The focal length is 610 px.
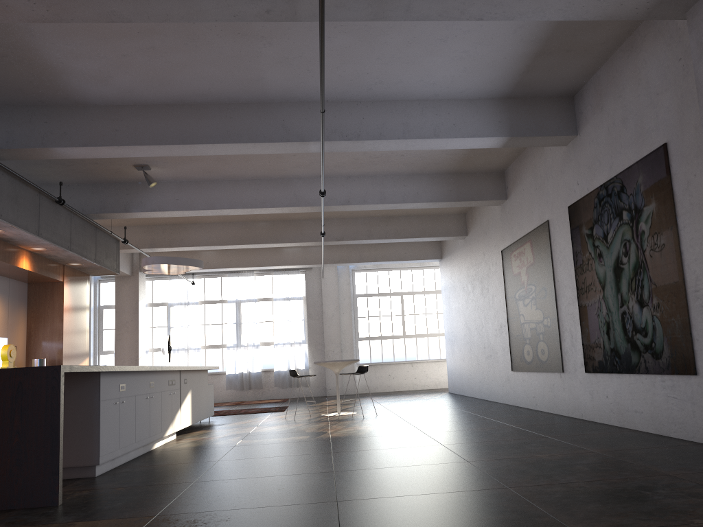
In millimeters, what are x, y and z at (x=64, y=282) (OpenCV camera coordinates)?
(-5029, 90, 9783)

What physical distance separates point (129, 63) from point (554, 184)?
17.8 ft

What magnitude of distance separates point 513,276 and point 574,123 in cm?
329

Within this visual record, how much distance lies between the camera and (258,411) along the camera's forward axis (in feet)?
41.5

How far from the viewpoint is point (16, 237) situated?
7.78m

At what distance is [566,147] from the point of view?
7.82 metres

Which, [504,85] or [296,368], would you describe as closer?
[504,85]

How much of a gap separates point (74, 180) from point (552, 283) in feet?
24.5

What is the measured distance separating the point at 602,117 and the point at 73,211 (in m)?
7.42

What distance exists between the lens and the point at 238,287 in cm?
1815

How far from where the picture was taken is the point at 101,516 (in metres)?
3.78

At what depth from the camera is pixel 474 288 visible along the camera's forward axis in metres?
12.8

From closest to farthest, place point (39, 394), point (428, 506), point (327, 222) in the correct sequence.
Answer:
point (428, 506) → point (39, 394) → point (327, 222)

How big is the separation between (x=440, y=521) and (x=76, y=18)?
426 centimetres

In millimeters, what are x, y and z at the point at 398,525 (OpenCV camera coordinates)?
(111, 1295, 3157)

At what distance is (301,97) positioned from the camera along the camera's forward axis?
7105mm

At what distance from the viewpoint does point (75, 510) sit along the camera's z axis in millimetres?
4013

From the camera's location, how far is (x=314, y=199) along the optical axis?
1004 cm

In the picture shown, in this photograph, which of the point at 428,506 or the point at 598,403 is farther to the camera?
the point at 598,403

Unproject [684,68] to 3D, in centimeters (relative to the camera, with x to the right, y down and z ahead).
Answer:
(266, -181, 528)

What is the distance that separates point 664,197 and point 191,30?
15.2 feet

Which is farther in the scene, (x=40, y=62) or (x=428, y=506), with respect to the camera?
(x=40, y=62)

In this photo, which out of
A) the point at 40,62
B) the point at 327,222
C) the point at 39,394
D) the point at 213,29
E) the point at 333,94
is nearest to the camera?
the point at 39,394
